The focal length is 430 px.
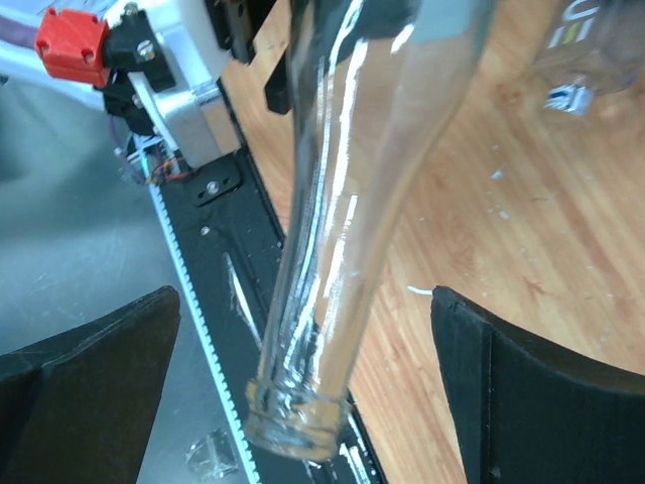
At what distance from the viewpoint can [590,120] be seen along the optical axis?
1.362ft

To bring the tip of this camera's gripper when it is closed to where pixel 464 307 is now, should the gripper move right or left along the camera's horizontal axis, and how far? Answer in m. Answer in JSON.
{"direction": "right", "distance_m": 0.045}

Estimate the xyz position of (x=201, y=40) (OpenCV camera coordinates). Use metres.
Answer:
(-0.047, -0.077, 0.165)

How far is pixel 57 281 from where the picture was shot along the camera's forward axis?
0.56 m

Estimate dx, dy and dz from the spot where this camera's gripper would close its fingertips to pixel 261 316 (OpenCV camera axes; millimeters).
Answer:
(-60, 62, 326)

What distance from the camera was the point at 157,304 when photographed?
12.9cm

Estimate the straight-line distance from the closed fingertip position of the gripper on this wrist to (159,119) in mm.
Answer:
84

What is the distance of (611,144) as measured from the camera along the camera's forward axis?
16.00 inches

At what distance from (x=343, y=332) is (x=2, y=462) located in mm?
86

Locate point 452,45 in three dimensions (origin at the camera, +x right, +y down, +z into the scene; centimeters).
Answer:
(4.3, -6.4, 14.1)

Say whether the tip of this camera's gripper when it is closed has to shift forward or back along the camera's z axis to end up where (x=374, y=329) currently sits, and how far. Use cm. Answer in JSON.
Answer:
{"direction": "forward", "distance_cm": 29.2}

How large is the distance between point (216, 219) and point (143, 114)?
14.5cm

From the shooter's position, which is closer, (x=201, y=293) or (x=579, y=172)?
(x=579, y=172)

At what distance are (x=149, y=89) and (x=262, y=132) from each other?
14.48 inches

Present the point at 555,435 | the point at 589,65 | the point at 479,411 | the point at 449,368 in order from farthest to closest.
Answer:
the point at 589,65 → the point at 449,368 → the point at 479,411 → the point at 555,435

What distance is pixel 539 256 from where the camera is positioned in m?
0.41

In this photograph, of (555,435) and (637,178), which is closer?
(555,435)

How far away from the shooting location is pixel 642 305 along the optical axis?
0.38 metres

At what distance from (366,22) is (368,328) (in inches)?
13.67

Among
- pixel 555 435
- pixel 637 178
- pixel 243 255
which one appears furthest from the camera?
pixel 243 255

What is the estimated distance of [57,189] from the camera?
1.915ft

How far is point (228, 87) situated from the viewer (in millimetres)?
536

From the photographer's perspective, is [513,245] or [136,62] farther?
[513,245]

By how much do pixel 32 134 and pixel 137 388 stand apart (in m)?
0.65

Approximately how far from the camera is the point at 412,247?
17.44 inches

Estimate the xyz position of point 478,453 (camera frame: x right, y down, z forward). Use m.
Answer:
(0.038, 0.052, 0.106)

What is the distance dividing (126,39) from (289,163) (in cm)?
35.3
